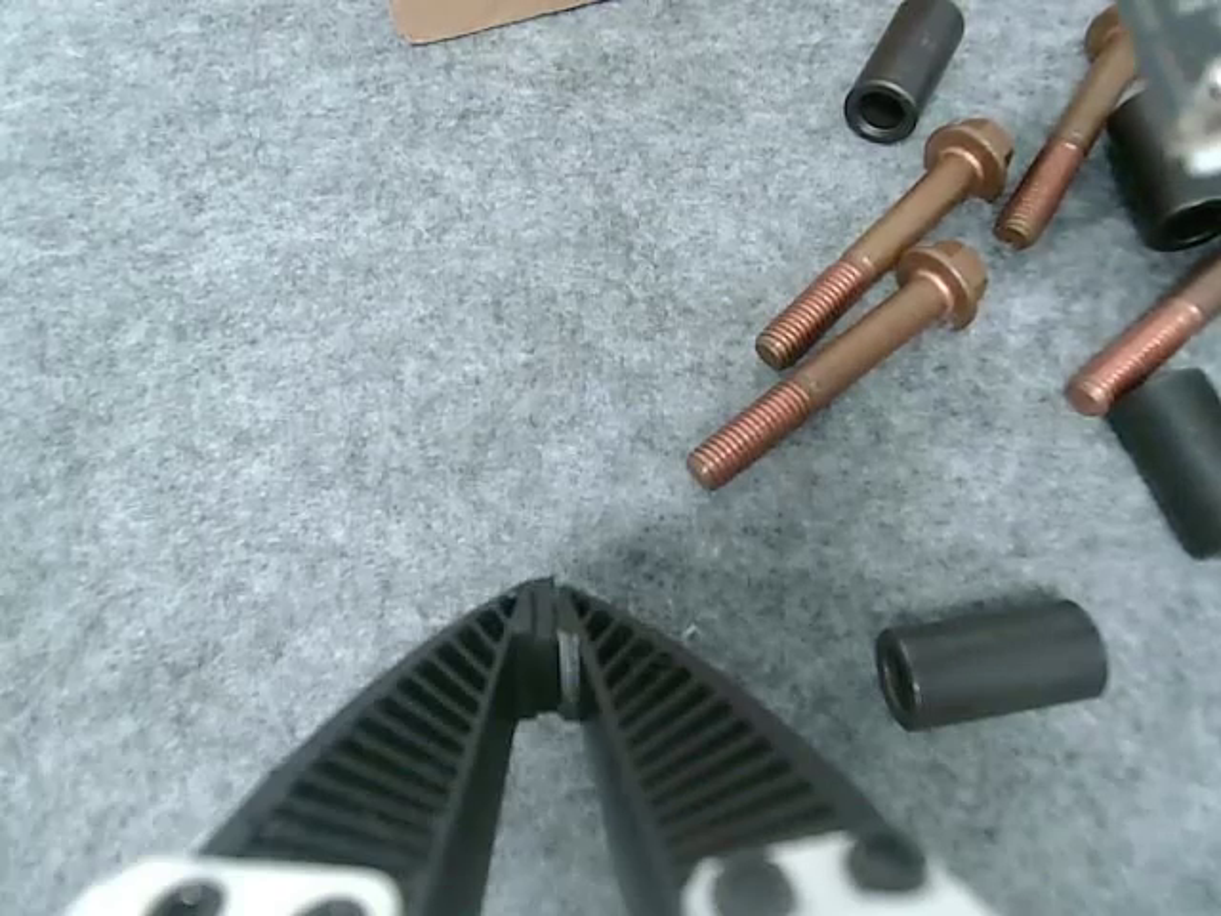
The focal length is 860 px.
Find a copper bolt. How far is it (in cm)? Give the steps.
Location: (943, 277)
Edges: (728, 482), (975, 252)
Span in pixels = sqrt((975 - 728)^2 + (482 - 252)^2) = 338 px
True span ≈ 7.1 cm
Depth = focal length * true span / span in pixels = 860 * 7.1 / 338 = 18.1 cm
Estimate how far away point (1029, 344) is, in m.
0.189
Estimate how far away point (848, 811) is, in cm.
8.3
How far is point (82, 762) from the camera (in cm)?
16.2
